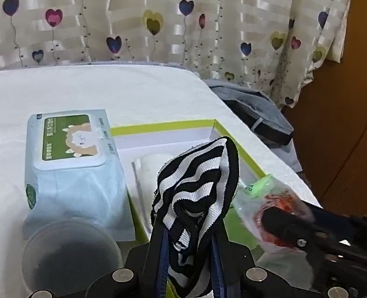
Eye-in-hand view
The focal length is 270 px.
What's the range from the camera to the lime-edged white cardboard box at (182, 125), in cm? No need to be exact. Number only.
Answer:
35
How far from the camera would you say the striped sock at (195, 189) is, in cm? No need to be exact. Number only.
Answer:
11
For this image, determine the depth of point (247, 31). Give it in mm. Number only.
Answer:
819
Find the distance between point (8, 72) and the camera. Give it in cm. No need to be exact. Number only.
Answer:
43
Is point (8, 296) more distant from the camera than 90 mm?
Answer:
yep
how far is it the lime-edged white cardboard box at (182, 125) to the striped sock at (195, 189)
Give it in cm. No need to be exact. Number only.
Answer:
24
